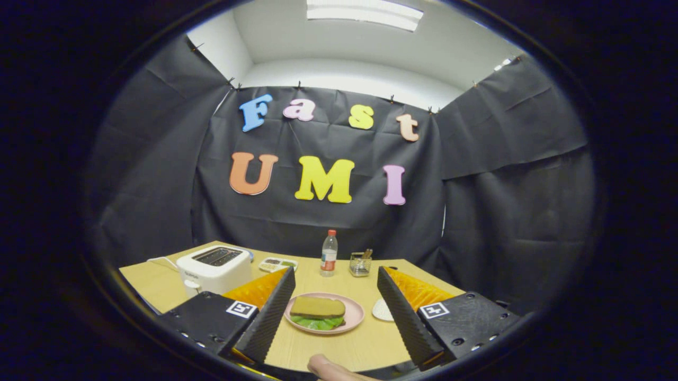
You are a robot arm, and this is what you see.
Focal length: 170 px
Q: in the picture how much farther away the surface at (463, 126) is than the pink plate at (354, 316)
A: About 62.6 centimeters.
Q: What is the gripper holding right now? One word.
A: Nothing
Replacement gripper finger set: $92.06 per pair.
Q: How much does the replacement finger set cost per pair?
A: $92.06 per pair
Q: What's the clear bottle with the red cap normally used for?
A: Holding a drink
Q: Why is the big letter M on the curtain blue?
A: It isn't blue, the M is yellow.
